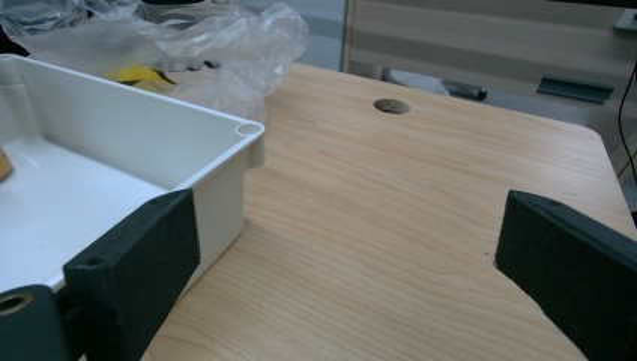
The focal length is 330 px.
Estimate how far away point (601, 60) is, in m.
1.101
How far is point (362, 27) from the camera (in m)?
1.425
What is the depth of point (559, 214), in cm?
7.7
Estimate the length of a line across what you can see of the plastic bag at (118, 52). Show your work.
True span ≈ 25.8 cm
Edges: (21, 46), (290, 63)
Span in pixels = sqrt((290 - 21)^2 + (63 - 46)^2) = 270 px
